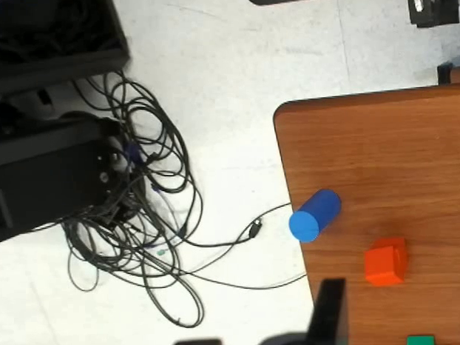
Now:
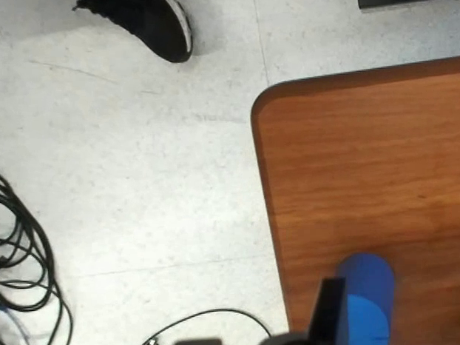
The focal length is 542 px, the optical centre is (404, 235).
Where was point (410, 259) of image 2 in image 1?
[348, 193]
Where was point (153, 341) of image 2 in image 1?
[258, 221]
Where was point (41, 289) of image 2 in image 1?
[180, 178]
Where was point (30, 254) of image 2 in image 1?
[172, 151]
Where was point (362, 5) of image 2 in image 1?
out of view
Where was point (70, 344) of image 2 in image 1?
[201, 219]
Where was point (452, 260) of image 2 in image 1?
[369, 194]
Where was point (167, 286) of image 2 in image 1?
[267, 181]
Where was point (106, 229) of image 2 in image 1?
[223, 135]
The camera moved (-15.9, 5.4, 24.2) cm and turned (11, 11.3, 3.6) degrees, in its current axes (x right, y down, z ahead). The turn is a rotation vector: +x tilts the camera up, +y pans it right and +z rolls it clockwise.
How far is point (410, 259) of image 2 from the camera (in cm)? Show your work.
In image 1: (348, 193)
Lens distortion: small
Corrected for the turn = (348, 193) rotated by (-11, -11.3, -3.6) degrees = (236, 305)
Parallax in x = 236 − 410 = -174 px
Pixels from centre = 236 − 404 = -168 px
Depth = (focal length × move right − pixels from centre × move ahead) ÷ parallax = (542 × (-15.9) − (-168) × 24.2) ÷ (-174) = (-8617.8 − (-4065.6)) ÷ (-174) = -4552.2 ÷ (-174) = 26.2 cm
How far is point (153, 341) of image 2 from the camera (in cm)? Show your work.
In image 1: (258, 221)
Lens distortion: small
Corrected for the turn = (258, 221) rotated by (-11, -11.3, -3.6) degrees = (134, 343)
Parallax in x = 134 − 153 = -19 px
Pixels from centre = 134 − 404 = -270 px
Depth = (focal length × move right − pixels from centre × move ahead) ÷ parallax = (542 × (-15.9) − (-270) × 24.2) ÷ (-19) = (-8617.8 − (-6534)) ÷ (-19) = -2083.8 ÷ (-19) = 109.7 cm
